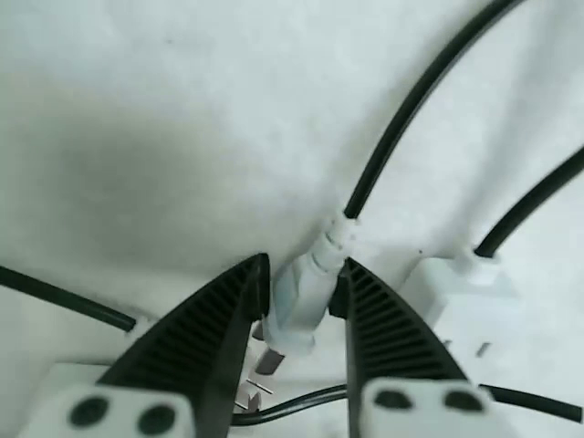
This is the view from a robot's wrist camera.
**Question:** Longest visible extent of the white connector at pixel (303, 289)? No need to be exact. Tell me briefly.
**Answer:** Somewhere around 41 millimetres.

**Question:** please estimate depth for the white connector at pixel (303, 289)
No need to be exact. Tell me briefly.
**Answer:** Approximately 110 millimetres.

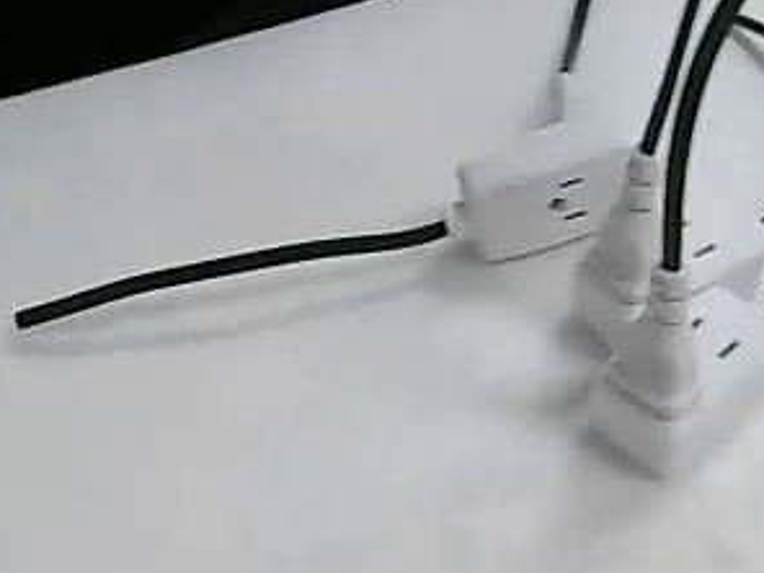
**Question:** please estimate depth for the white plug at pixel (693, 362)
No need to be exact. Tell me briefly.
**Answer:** Approximately 267 millimetres.

